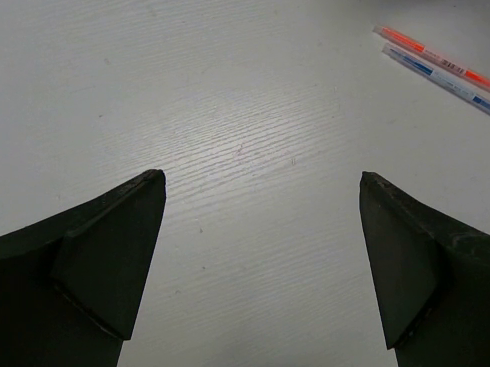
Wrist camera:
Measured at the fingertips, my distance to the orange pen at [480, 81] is 0.33m.
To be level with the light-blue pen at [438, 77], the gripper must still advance 0.21m.
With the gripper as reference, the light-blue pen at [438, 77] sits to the right.
